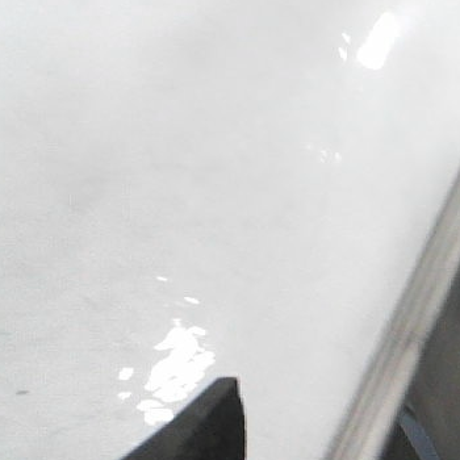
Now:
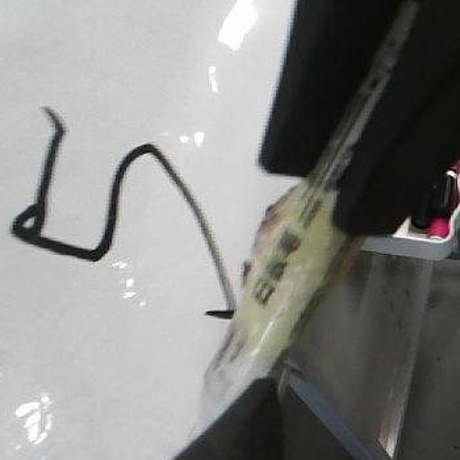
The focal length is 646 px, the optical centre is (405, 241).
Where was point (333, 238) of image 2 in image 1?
moved
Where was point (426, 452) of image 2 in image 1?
out of view
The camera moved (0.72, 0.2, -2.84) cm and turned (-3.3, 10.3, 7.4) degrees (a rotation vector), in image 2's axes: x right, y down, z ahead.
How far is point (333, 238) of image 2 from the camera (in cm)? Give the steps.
Match in image 1: it moved, so can't triangulate
Depth ≈ 12.9 cm
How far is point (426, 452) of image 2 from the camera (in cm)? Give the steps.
Match in image 1: out of view, so can't triangulate
Depth ≈ 101.7 cm
